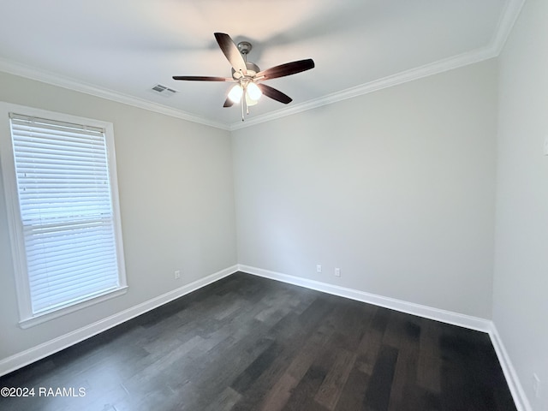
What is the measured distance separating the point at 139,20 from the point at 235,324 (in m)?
2.88

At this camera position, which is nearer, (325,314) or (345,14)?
(345,14)

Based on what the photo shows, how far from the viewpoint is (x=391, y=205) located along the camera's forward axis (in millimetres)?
2678

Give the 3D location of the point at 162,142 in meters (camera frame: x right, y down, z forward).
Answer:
(-1.54, -0.86, 3.09)

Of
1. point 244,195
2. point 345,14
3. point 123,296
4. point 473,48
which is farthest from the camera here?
point 244,195

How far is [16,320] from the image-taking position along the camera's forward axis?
2018mm

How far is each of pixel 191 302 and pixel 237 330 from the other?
0.98m

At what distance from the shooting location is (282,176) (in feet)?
11.7

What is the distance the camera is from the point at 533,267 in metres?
1.37

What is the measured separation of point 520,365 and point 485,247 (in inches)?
40.7

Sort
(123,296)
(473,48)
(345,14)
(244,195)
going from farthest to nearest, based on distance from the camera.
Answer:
1. (244,195)
2. (123,296)
3. (473,48)
4. (345,14)

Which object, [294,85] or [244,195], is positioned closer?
[294,85]

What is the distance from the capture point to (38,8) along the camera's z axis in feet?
4.71

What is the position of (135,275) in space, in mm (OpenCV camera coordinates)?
(-1746, 881, 2840)

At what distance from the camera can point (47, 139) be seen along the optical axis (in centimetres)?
218

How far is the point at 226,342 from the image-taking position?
89.7 inches

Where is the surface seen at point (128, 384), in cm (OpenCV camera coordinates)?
(-116, 143, 179)

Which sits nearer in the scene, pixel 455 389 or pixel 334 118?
pixel 455 389

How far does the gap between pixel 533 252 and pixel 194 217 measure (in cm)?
356

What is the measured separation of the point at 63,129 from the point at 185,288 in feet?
7.97

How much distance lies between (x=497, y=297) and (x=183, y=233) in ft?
12.1

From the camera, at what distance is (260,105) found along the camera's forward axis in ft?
10.6

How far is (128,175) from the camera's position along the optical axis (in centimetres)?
275
